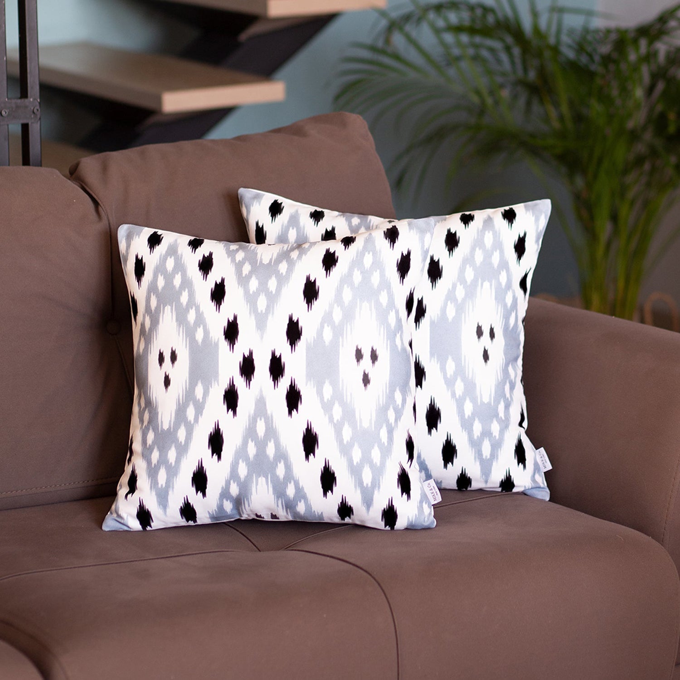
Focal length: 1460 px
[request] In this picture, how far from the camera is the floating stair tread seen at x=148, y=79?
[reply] around 334 centimeters
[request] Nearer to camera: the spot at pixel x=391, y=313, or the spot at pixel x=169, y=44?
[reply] the spot at pixel x=391, y=313
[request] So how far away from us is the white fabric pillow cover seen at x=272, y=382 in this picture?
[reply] around 200 centimeters
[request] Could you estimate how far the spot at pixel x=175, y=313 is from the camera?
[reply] around 204 centimeters
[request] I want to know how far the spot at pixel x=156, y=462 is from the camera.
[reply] around 201 centimeters
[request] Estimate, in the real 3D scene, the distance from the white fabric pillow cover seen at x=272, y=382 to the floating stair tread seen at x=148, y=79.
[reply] around 154 centimeters
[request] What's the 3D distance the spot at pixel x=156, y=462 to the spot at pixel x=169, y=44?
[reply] around 205 centimeters
